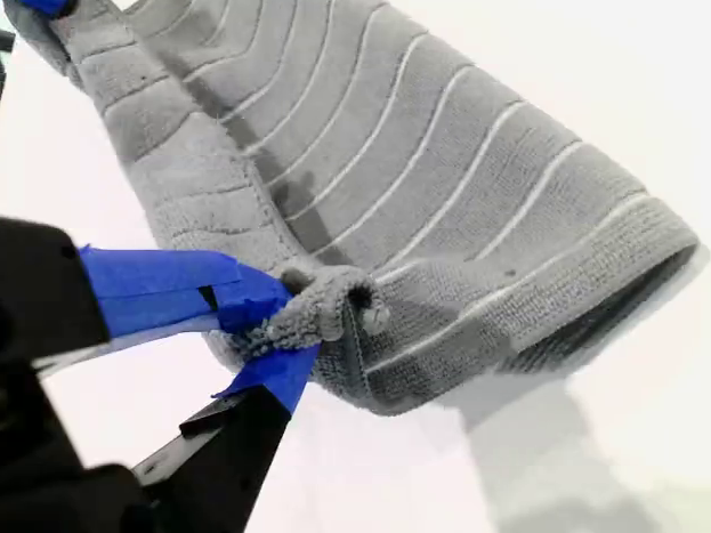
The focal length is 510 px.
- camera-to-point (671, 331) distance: 15.6 cm
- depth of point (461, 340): 13.9 cm
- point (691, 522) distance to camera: 14.9 cm
